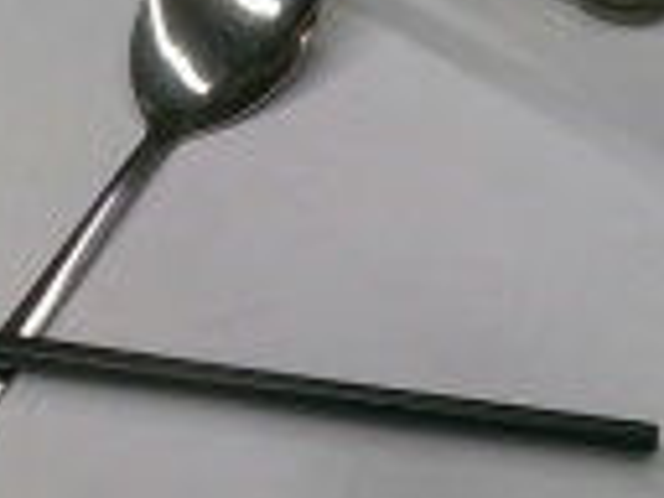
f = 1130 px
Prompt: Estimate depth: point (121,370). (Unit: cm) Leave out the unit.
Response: 17.3

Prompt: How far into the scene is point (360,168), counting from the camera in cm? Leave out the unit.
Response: 20.6

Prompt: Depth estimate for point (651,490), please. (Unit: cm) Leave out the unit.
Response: 15.5

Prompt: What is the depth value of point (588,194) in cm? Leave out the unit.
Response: 19.7

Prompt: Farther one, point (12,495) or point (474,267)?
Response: point (474,267)

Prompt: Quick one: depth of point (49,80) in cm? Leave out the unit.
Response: 23.1

